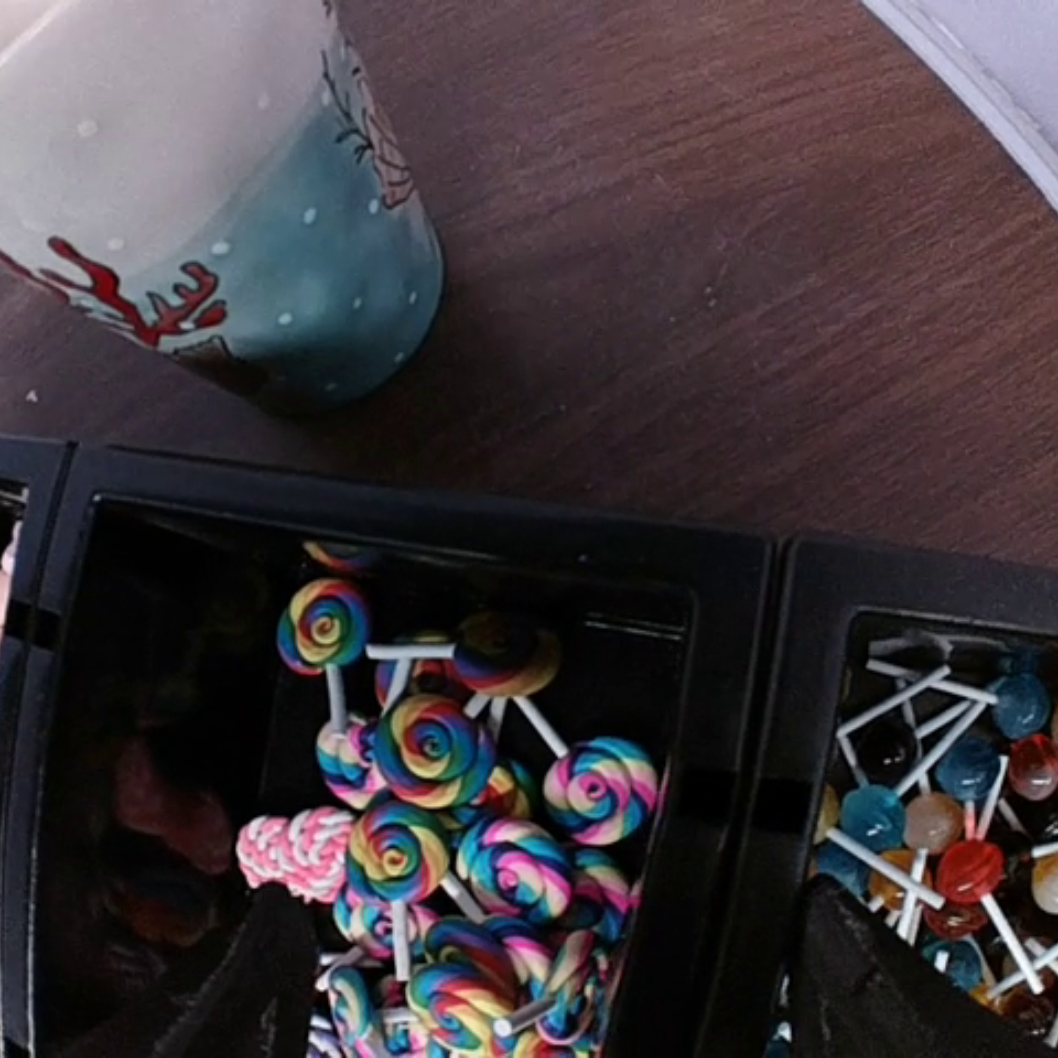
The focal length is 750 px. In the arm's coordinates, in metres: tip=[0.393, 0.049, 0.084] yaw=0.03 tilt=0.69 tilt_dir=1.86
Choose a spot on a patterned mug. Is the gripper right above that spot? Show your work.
Patterned mug: at (186, 166)
Where the gripper would land: (605, 844)
Error right in the image ≈ -0.048 m
Error up in the image ≈ 0.108 m
Image right, in the arm's axes = (cos(yaw), sin(yaw)) = (cos(0.03), sin(0.03)) = (1.000, 0.030)
Image up, in the arm's axes = (-sin(yaw), cos(yaw)) = (-0.030, 1.000)
Move = error right × image right + error up × image up = -0.048 × (1.000, 0.030) + 0.108 × (-0.030, 1.000) = (-0.051, 0.107) m
New position = tip + move = (0.393, 0.049) + (-0.051, 0.107) = (0.342, 0.156) m
Distance to move = √((-0.051)² + 0.107²) = 0.119 m
Lined up (within 0.02 m)? 0.119 ≥ 0.02, so no
